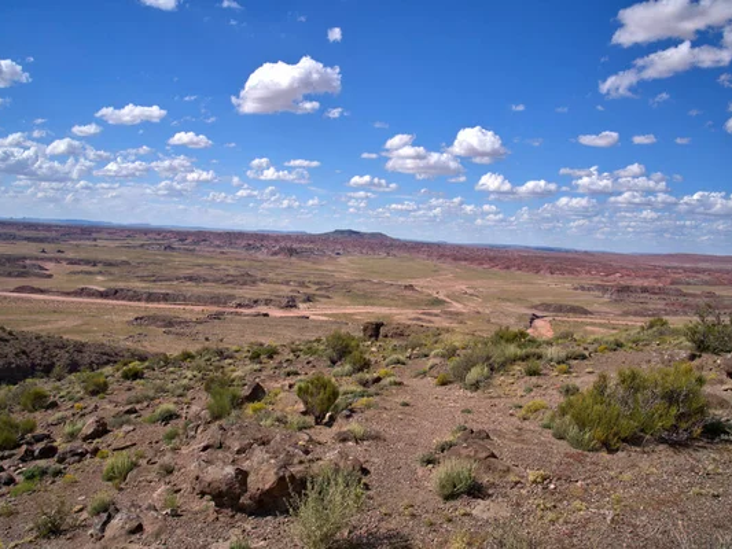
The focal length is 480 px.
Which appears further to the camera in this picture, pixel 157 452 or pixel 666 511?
pixel 157 452

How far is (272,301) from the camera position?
233 ft

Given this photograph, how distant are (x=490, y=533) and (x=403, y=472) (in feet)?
7.41

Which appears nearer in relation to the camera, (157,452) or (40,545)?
(40,545)

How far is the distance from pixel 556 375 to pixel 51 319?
52396 mm

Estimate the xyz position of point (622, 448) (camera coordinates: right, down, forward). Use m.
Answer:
(4.24, 2.88, 8.03)

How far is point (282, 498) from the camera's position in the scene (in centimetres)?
671

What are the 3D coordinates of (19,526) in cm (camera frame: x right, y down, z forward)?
(-597, 435, 806)

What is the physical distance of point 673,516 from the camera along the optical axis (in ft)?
19.3

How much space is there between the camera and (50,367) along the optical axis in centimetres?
2612

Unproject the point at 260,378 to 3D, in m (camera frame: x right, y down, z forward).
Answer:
(-3.96, 3.88, 17.73)

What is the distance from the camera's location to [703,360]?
13.4m

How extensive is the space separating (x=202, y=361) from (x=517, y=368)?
48.1 ft

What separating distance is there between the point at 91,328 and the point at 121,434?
3998cm

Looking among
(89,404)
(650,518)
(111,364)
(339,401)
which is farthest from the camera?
(111,364)

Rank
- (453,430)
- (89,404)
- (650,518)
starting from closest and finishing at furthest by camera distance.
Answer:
1. (650,518)
2. (453,430)
3. (89,404)

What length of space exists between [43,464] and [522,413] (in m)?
10.7

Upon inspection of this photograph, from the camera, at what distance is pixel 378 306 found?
74590 mm

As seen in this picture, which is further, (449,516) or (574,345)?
(574,345)

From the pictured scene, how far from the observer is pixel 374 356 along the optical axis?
2063 cm

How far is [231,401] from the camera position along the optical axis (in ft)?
41.3

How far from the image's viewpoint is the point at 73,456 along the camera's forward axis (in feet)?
35.6

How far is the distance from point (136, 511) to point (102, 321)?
48.8 metres
